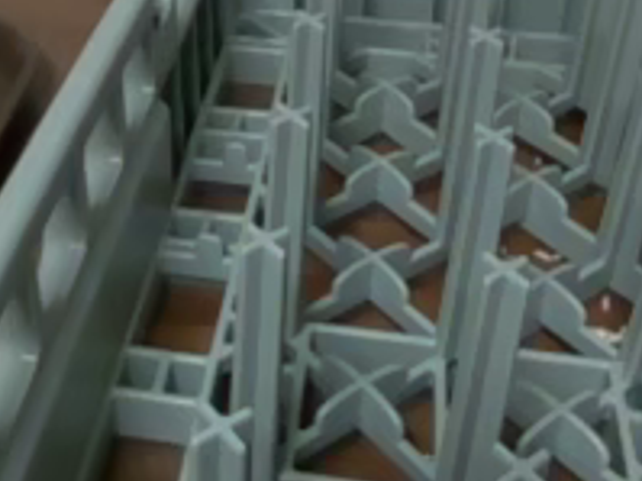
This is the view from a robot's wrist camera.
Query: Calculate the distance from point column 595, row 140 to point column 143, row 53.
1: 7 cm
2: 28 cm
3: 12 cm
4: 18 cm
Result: 4: 18 cm
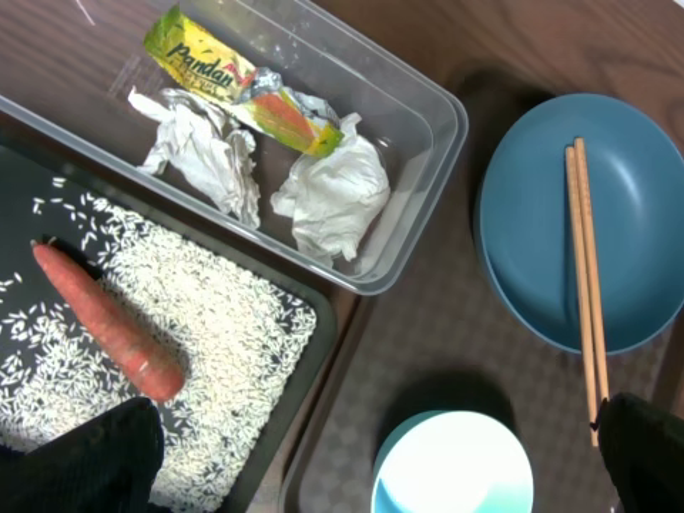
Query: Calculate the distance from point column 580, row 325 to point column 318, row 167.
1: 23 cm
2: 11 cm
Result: 1: 23 cm
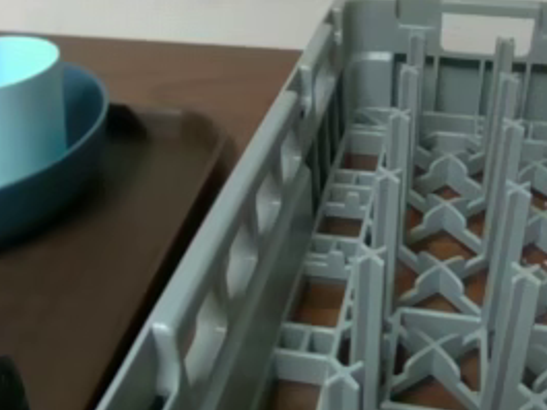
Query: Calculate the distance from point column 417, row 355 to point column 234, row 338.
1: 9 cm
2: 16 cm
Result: 1: 9 cm
